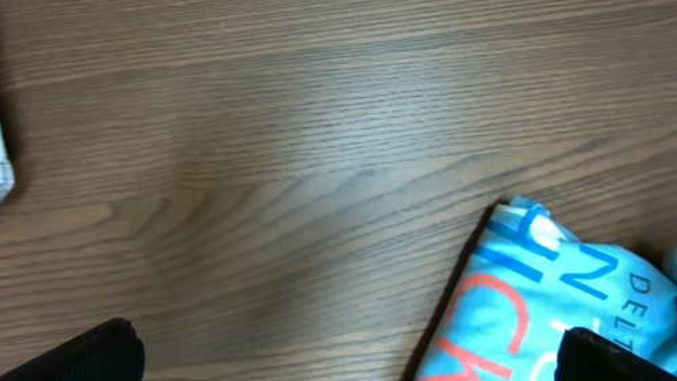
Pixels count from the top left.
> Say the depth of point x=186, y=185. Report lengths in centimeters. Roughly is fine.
31 cm.
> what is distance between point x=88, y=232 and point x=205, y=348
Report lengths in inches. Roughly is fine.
5 in.
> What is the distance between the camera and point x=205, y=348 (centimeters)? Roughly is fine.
32 cm.
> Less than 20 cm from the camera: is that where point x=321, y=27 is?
No.
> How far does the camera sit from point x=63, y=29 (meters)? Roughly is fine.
0.30 m.
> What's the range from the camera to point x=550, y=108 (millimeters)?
331 mm.
